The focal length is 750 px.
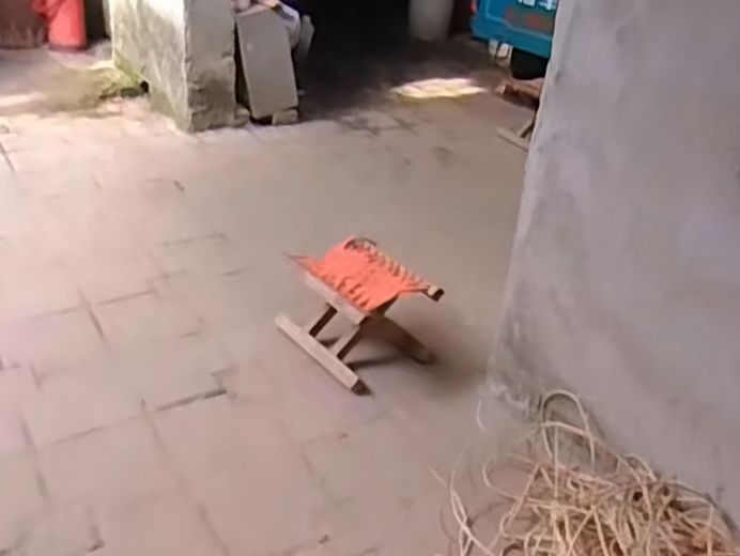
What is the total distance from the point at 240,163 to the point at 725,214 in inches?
70.22

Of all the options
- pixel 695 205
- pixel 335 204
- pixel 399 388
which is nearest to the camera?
pixel 695 205

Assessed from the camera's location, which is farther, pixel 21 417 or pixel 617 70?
pixel 21 417

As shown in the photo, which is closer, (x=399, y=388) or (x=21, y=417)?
(x=21, y=417)

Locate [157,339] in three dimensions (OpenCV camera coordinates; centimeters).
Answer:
(-45.7, 13.2, 161.3)

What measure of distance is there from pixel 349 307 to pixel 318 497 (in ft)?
1.203

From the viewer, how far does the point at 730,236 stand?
102.8 centimetres

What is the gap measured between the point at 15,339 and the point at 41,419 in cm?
27.6

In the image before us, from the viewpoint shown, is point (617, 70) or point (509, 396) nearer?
point (617, 70)

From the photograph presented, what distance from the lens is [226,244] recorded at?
2.001 metres

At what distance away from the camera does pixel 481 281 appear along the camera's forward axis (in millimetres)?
1955

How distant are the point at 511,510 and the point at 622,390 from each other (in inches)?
11.00

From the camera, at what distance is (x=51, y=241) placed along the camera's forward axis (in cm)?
193.1

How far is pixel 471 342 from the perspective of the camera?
1.735 meters

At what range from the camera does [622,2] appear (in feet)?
3.639

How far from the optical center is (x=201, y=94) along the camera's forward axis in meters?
2.765

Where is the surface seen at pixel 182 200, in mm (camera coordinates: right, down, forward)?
(-564, -233, 2252)

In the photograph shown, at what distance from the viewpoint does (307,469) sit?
4.335 feet

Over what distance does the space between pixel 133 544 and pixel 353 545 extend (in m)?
0.335

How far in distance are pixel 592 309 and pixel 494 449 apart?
0.308 m

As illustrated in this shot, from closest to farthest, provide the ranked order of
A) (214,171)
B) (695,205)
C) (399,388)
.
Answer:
(695,205) → (399,388) → (214,171)

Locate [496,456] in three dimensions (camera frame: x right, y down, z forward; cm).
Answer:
(22.8, 32.1, 134.8)

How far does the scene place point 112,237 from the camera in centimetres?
198.3
